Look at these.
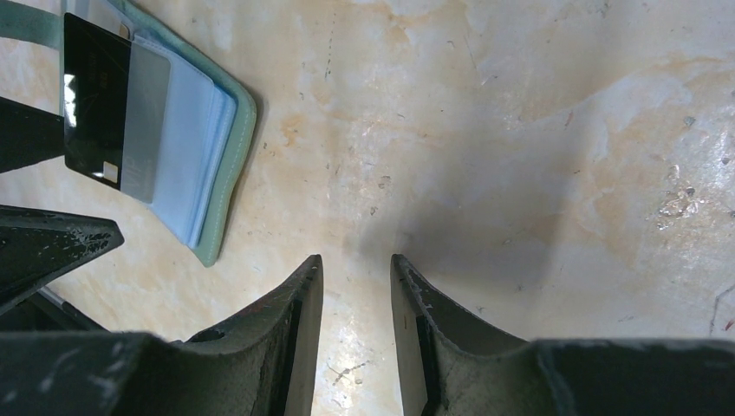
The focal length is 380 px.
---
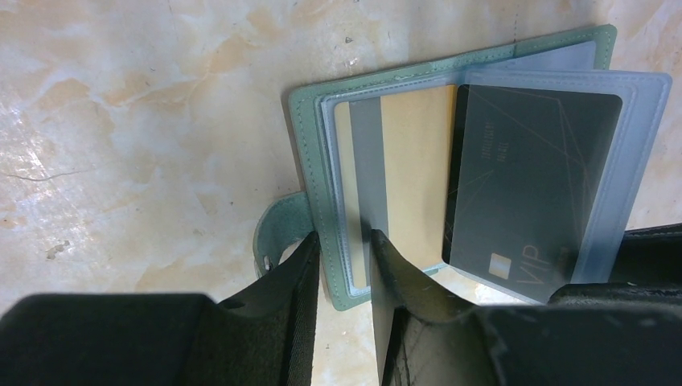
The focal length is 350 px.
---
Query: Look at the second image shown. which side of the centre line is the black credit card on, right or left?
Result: right
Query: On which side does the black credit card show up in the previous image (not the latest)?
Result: left
